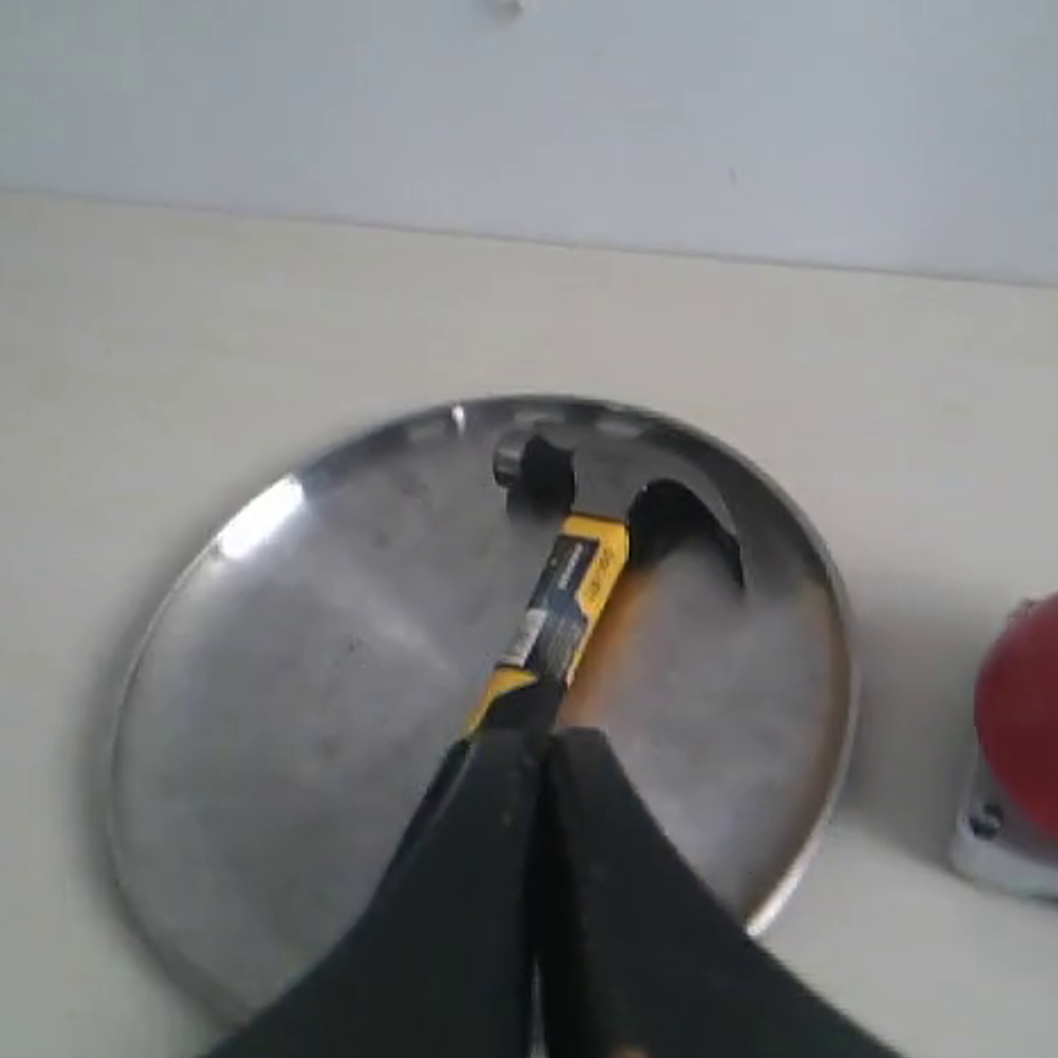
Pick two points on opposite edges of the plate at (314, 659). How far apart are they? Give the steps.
True span ≈ 26.2 cm
Edges: (110, 750), (849, 627)
Apparent span = √((849 - 110)² + (750 - 627)²) = 749 px
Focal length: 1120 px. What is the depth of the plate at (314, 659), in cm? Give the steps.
Distance from the camera = focal length · true span / apparent span = 1120 · 26.2 / 749 = 39.2 cm
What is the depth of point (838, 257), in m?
0.483
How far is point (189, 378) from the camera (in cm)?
54.1
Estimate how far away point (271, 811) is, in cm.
38.0
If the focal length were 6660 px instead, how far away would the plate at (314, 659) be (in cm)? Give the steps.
Distance from the camera = focal length · true span / apparent span = 6660 · 26.2 / 749 = 233.0 cm
